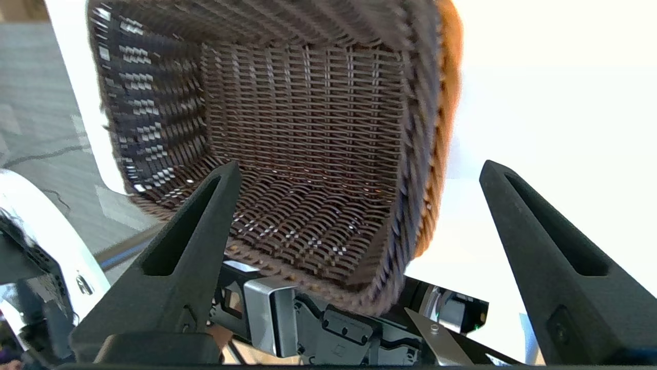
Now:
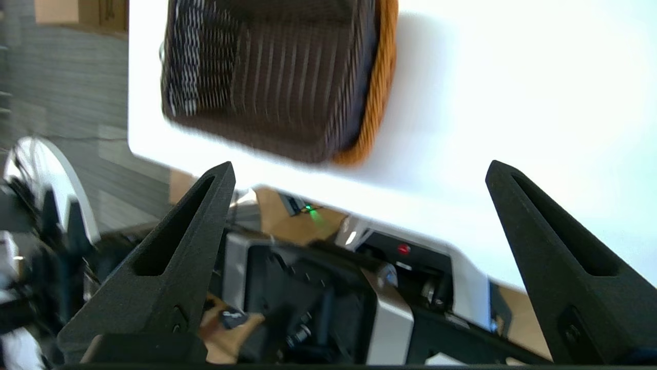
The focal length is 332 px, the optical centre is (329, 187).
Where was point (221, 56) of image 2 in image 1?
[184, 93]
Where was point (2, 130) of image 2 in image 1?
out of view
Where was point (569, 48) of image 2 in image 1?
out of view
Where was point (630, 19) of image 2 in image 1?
out of view
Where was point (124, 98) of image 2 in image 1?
hidden
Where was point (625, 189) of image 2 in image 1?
out of view
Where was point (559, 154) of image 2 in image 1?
out of view
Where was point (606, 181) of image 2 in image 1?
out of view
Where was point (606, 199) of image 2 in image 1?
out of view
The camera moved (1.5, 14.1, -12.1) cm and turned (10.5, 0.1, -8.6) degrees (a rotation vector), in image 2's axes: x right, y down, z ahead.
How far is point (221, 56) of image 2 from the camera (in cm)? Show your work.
Same point in image 1: (184, 93)
Lens distortion: small
With the camera's turn undone = (184, 93) rotated by (-10.5, -0.1, 8.6) degrees = (200, 136)
Disparity in y = 136 - 56 = 80 px
Pixels from centre = 136 - 187 = -51 px
Depth = (focal length · move down - pixels from centre · move ahead) / disparity = (332 · 14.1 - (-51) · (-12.1)) / 80 = (4681.2 - 617.1) / 80 = 4064.1 / 80 = 50.8 cm
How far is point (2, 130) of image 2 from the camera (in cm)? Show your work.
Same point in image 1: out of view, so can't triangulate
Depth ≈ 300.8 cm
